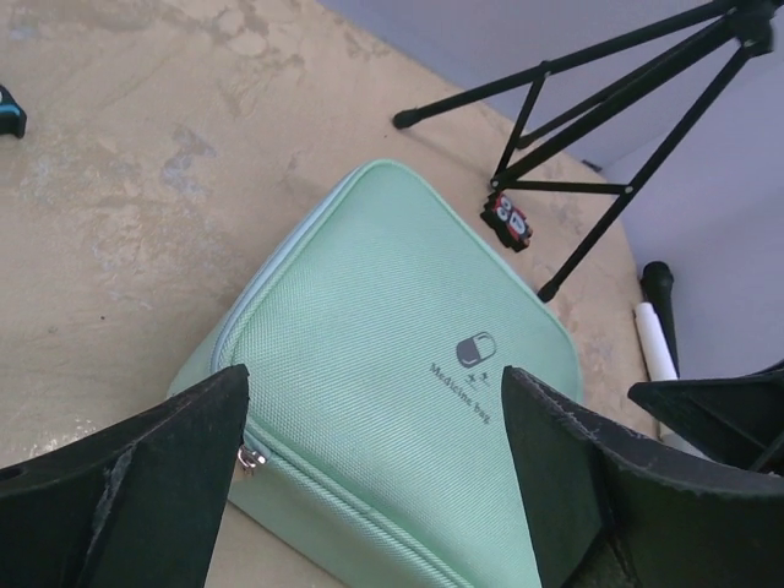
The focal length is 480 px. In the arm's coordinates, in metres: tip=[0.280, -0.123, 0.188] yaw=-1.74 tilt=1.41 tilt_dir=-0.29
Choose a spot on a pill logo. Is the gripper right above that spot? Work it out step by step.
Pill logo: pixel (478, 348)
Going straight down, the gripper lands at: (264, 429)
Error right in the image ≈ 0.132 m
Error up in the image ≈ 0.072 m
Image right, in the arm's axes = (cos(yaw), sin(yaw)) = (cos(-1.74), sin(-1.74)) = (-0.168, -0.986)
Image up, in the arm's axes = (-sin(yaw), cos(yaw)) = (0.986, -0.168)
Move = error right · image right + error up · image up = 0.132 · (-0.168, -0.986) + 0.072 · (0.986, -0.168) = (0.049, -0.142) m
Goal = tip + move = (0.280, -0.123) + (0.049, -0.142) = (0.329, -0.265) m
Distance to move = √(0.049² + (-0.142)²) = 0.150 m
Lined up (within 0.02 m)? 0.150 ≥ 0.02, so no
